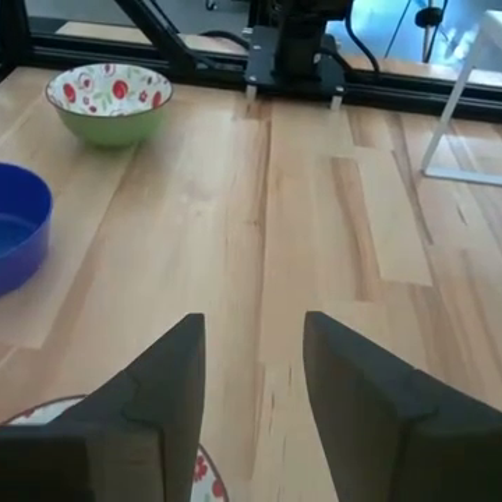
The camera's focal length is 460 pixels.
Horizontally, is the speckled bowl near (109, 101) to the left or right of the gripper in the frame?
left
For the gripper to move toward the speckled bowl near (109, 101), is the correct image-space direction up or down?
up
